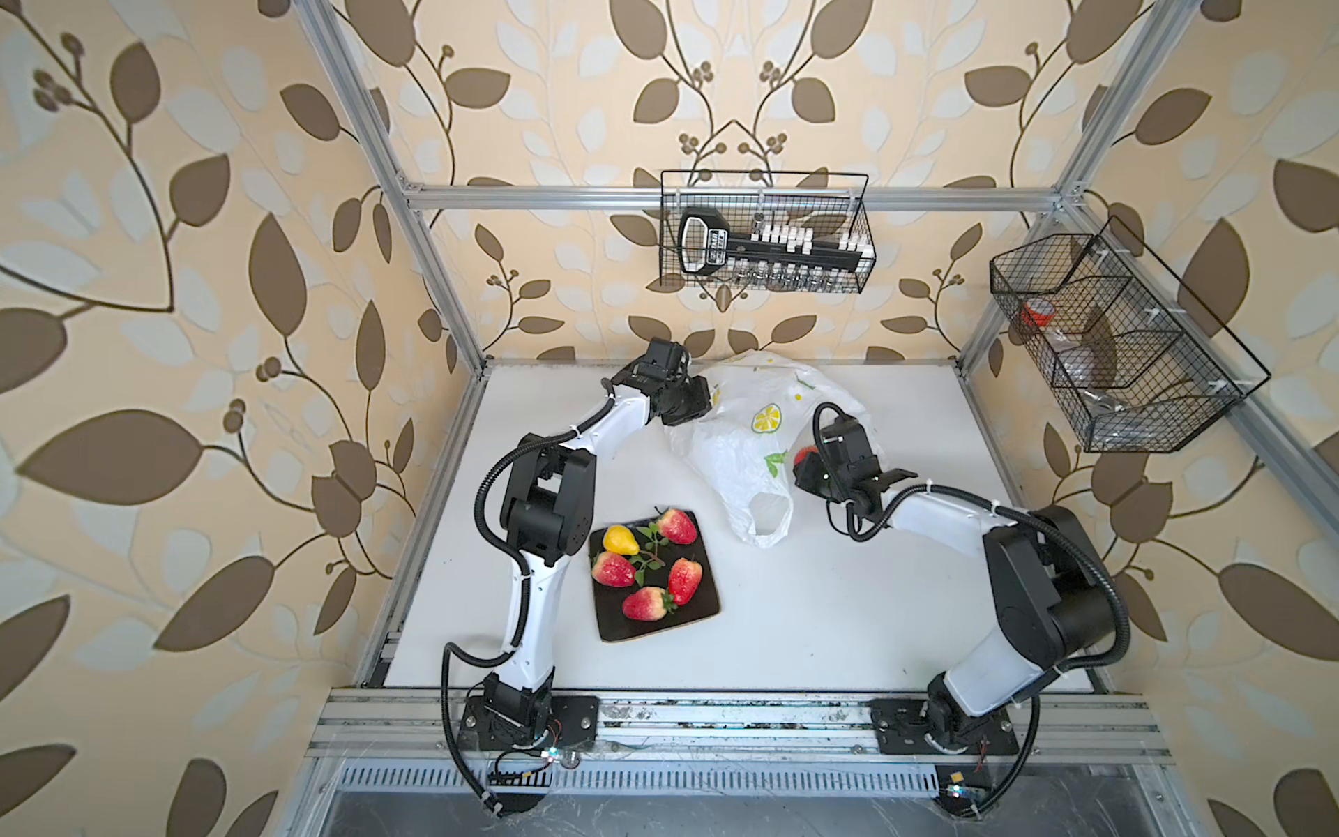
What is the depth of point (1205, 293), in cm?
68.0
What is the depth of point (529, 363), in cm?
123.8
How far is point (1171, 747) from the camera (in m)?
0.74
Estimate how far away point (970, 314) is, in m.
1.16
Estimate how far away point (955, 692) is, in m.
0.64
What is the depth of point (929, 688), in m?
0.69
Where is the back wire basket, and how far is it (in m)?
(726, 241), 0.852 m
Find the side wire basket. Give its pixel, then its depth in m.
(1137, 365), 0.739 m
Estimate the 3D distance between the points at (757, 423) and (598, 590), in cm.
39.7
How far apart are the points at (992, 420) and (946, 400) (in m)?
0.12
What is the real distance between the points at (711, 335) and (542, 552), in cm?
74.8
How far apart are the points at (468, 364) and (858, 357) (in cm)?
95.2
